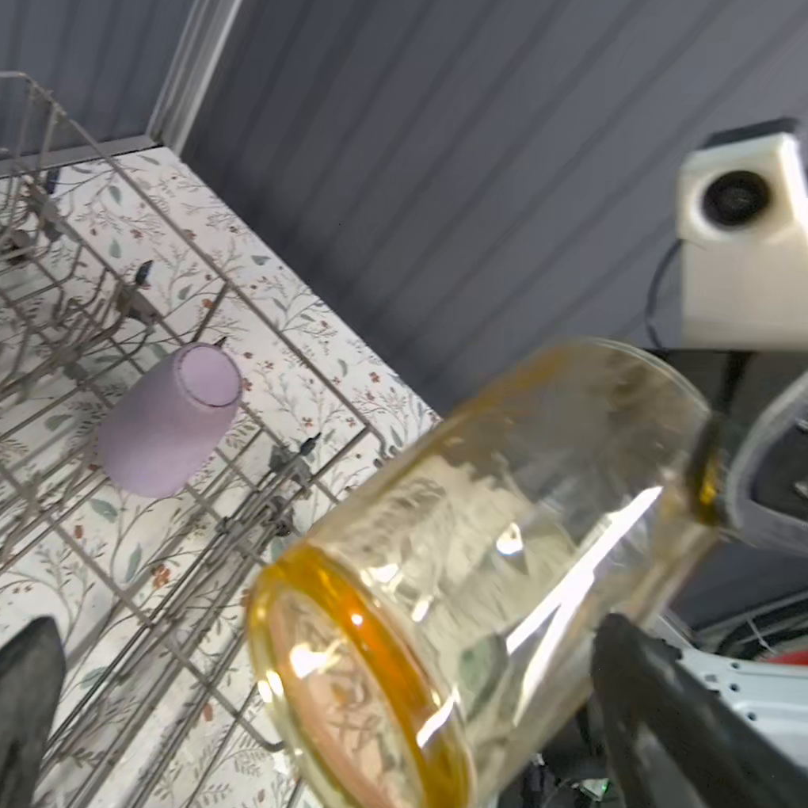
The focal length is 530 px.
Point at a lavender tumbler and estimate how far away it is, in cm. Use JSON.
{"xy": [165, 428], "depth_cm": 34.7}
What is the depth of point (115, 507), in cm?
42.0
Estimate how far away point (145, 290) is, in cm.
57.8
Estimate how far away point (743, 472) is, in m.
0.159
